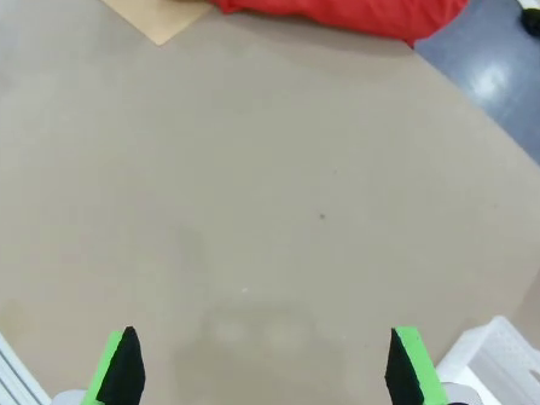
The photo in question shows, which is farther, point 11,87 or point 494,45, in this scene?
point 494,45

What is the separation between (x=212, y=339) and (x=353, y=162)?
24.2 cm

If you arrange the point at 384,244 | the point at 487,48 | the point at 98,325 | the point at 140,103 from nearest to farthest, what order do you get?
the point at 98,325 → the point at 384,244 → the point at 140,103 → the point at 487,48

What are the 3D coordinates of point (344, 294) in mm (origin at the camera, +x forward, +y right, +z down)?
(436, 77, 94)

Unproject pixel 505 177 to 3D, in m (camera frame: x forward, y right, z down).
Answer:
(0.486, 0.290, -0.033)

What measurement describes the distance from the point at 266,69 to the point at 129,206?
225 millimetres

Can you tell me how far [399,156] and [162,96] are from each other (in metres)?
0.283

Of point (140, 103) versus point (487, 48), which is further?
point (487, 48)

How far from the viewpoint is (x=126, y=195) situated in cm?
45.5

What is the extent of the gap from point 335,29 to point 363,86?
9.1 centimetres

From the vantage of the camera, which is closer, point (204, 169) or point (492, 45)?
point (204, 169)

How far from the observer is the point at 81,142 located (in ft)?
1.545

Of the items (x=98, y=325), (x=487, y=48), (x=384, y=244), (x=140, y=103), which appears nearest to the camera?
(x=98, y=325)

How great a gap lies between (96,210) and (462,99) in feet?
1.512

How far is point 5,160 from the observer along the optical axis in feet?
1.508

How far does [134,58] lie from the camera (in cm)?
50.6

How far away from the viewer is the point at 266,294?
17.01 inches

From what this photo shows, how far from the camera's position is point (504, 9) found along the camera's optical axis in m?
1.749

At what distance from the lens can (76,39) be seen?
1.684 feet

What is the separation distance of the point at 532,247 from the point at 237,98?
0.395 meters

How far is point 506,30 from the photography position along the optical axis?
170.1 cm

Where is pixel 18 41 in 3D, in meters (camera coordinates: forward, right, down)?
(0.511, -0.349, -0.226)

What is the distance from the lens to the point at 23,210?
17.46 inches
